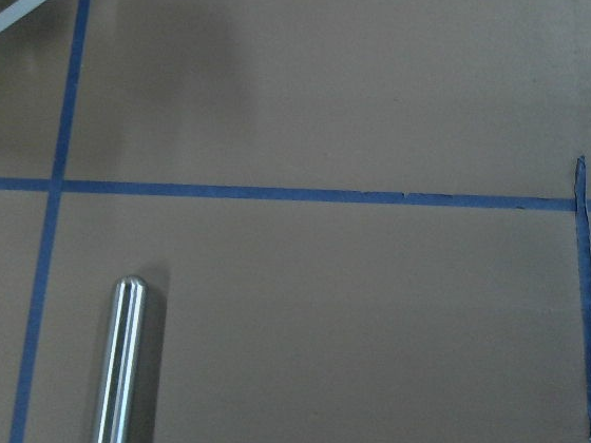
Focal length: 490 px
- How much is the distance from the spot at pixel (420, 220) to the spot at pixel (509, 245)? [m] No need to be exact.
= 0.07
- What's the depth of the spot at pixel (590, 255) in this frame? [m] No need to be exact.
= 0.36
- What is the depth value of the spot at pixel (509, 245)? [m] No need to be exact.
= 0.36
